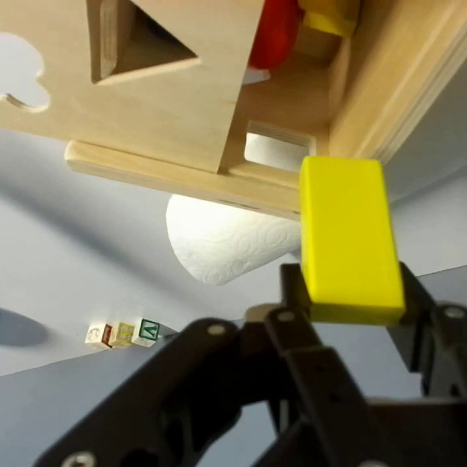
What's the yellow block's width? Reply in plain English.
3.2 cm
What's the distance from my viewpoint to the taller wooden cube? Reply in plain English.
Estimated at 19.9 cm.
